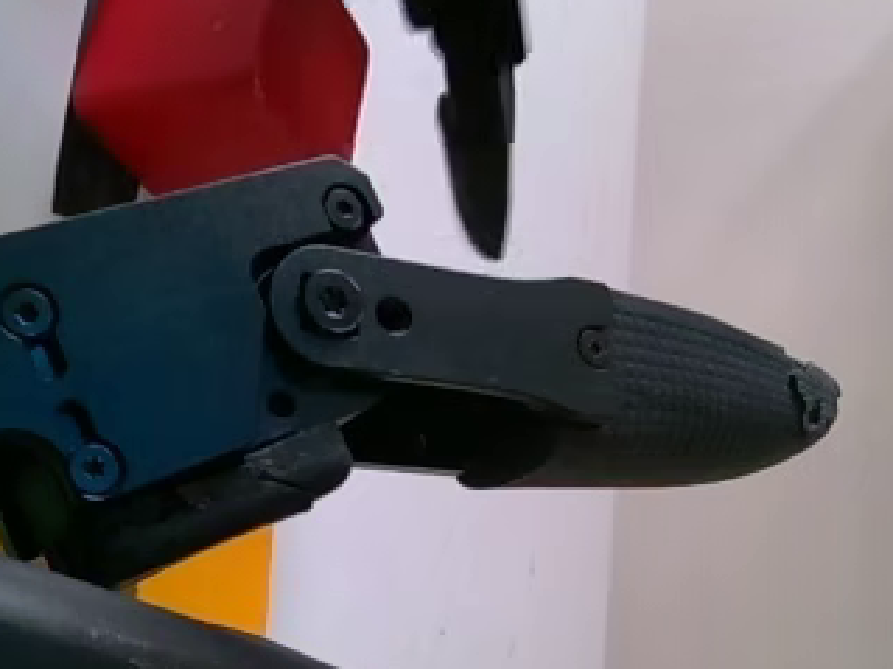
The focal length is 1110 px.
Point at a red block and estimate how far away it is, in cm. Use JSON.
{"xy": [225, 57], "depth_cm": 22.5}
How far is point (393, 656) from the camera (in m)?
0.444
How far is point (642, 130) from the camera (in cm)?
85.3
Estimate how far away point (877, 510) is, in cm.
76.7
